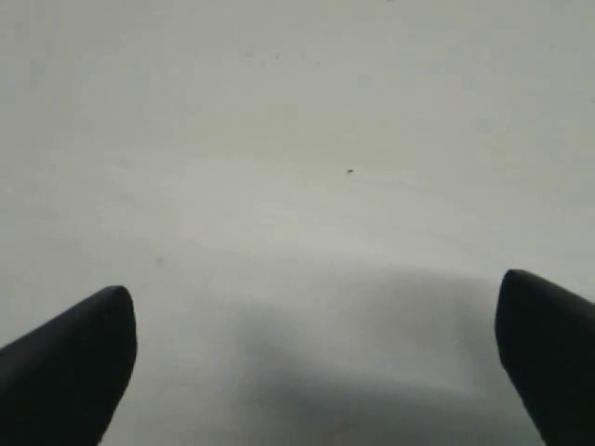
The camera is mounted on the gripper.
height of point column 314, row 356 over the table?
0.0cm

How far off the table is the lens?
17.0cm

